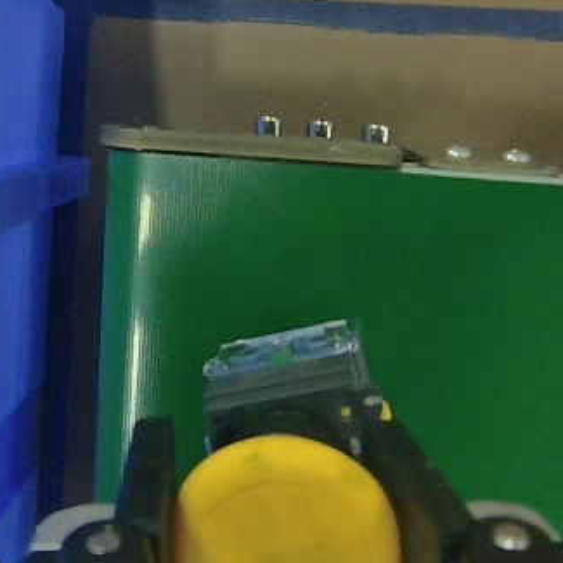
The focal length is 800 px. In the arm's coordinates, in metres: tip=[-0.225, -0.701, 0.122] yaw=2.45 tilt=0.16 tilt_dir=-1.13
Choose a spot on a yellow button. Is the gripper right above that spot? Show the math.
Yellow button: pixel (281, 515)
Spot straight below the gripper: (269, 469)
Offset right in the picture: about 0.004 m
Offset up in the picture: about 0.003 m
Picture right, in the arm's axes = (cos(yaw), sin(yaw)) = (cos(2.45), sin(2.45)) = (-0.770, 0.638)
Picture up, in the arm's axes = (-sin(yaw), cos(yaw)) = (-0.638, -0.770)
Move = offset right * picture right + offset up * picture up = 0.004 * (-0.770, 0.638) + 0.003 * (-0.638, -0.770) = (-0.005, 0.000) m
Goal = tip + move = (-0.225, -0.701) + (-0.005, 0.000) = (-0.230, -0.701) m
Distance to move = sqrt((-0.005)^2 + 0.000^2) = 0.005 m
Lined up (within 0.02 m)? 0.005 < 0.02, so yes
